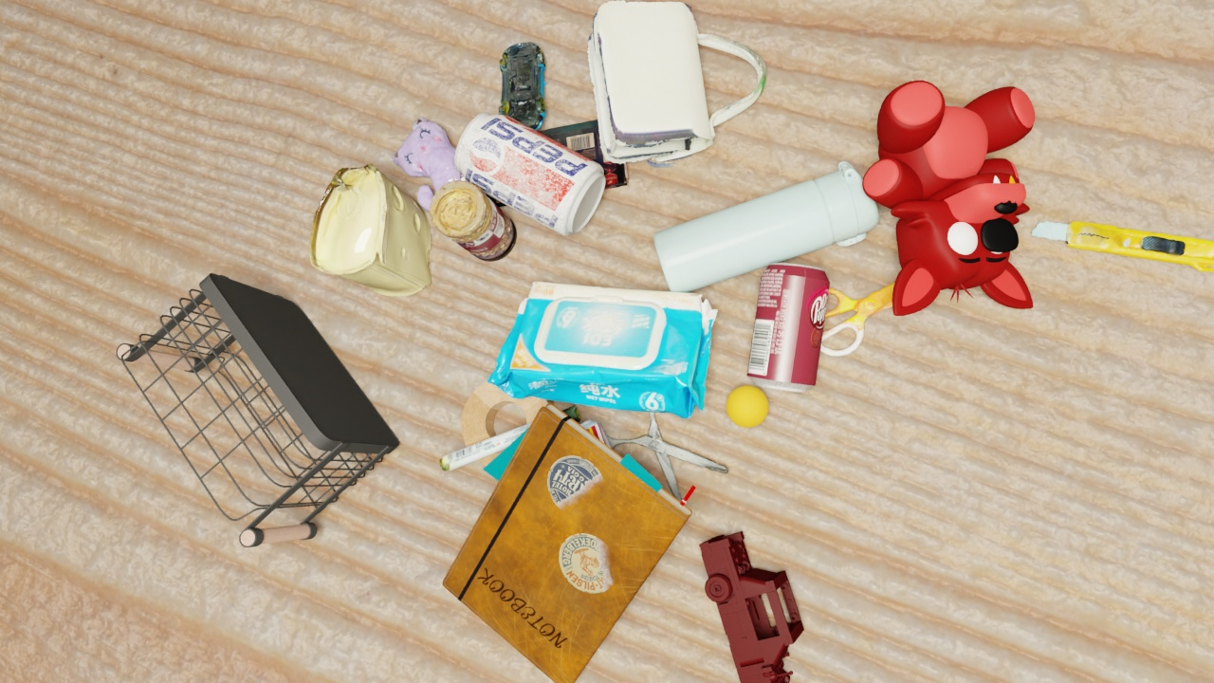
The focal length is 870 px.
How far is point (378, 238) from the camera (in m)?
0.84
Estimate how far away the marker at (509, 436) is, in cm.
84.6
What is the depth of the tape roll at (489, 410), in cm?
87.3
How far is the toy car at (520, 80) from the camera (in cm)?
91.9
